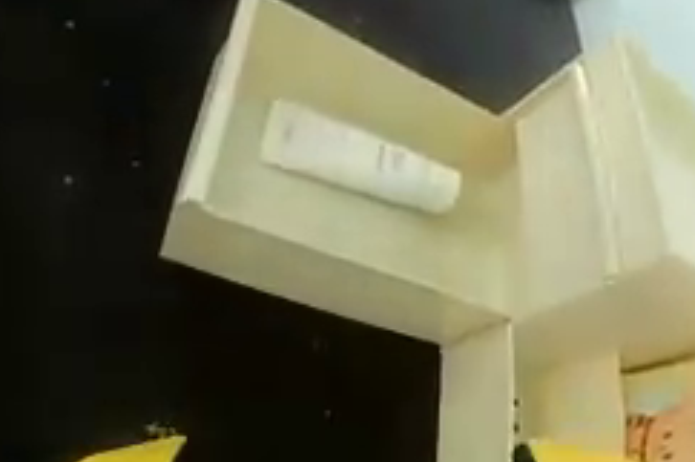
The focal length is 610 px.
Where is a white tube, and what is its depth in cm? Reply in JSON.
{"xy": [302, 142], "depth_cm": 32.4}
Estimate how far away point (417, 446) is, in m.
0.28
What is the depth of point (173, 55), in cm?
31.0
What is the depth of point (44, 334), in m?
0.21
